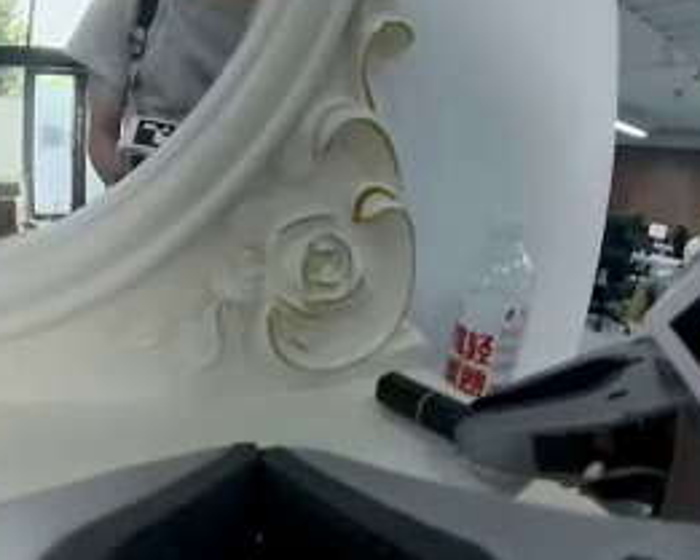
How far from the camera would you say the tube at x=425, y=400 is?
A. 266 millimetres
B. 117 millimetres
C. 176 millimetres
A. 266 millimetres

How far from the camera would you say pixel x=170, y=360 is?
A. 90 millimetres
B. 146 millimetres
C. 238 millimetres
C. 238 millimetres

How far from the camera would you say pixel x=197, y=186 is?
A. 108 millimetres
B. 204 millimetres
B. 204 millimetres

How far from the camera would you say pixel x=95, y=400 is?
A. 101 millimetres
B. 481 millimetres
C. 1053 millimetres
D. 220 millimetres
D. 220 millimetres

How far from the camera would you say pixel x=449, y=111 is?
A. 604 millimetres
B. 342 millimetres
B. 342 millimetres

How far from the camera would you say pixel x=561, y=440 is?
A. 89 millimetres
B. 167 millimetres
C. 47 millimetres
B. 167 millimetres

